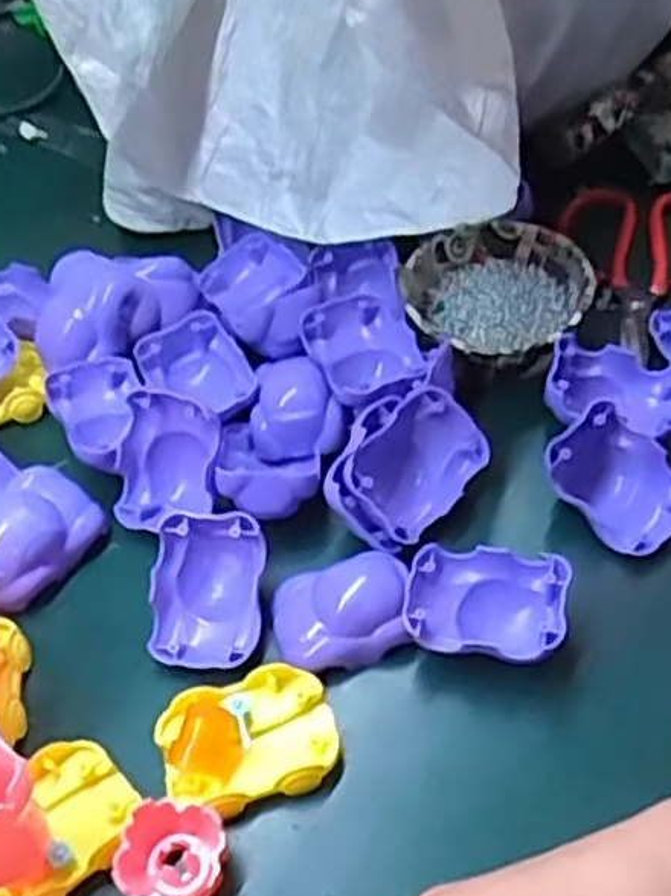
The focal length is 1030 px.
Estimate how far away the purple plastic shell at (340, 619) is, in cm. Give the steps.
Opposite edges: (271, 611), (404, 612)
Physical size: about 6.9 cm
Size in pixels = sqrt((404 - 271)^2 + (612 - 611)^2) = 133 px
Distance = focal length * physical size / size in pixels = 1030 * 6.9 / 133 = 53.4 cm
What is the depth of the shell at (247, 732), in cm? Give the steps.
Opposite edges: (164, 769), (334, 713)
Physical size: about 8.7 cm
Size in pixels = sqrt((334 - 164)^2 + (769 - 713)^2) = 179 px
Distance = focal length * physical size / size in pixels = 1030 * 8.7 / 179 = 50.1 cm
